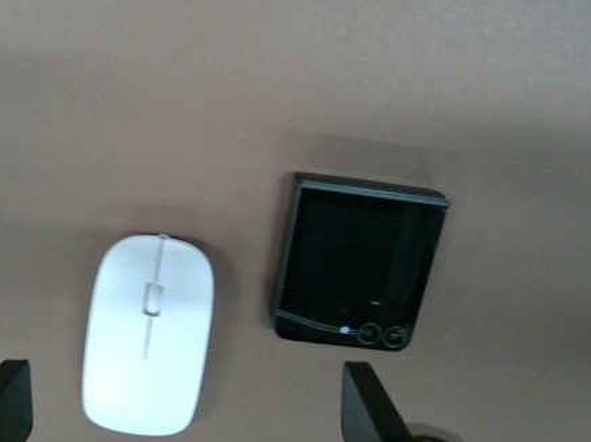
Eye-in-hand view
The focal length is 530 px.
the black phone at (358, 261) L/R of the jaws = Right.
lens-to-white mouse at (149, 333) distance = 247 millimetres.
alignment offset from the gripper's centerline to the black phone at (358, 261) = 76 millimetres right, 22 millimetres up.
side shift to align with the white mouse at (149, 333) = 23 millimetres left.
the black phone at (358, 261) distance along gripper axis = 88 millimetres.
